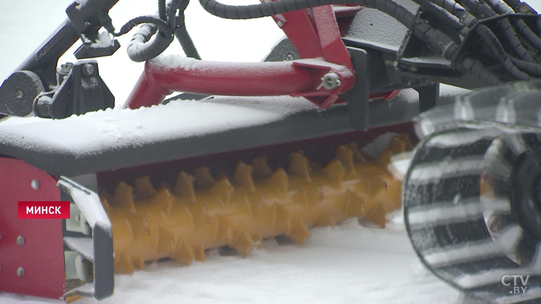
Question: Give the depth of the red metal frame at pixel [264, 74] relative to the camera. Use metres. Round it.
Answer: The red metal frame at pixel [264, 74] sits 4.1 m from the camera.

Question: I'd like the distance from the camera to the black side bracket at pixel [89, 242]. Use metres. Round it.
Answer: The black side bracket at pixel [89, 242] appears at a camera distance of 3.5 m.

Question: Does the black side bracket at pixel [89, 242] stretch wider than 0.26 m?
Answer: No

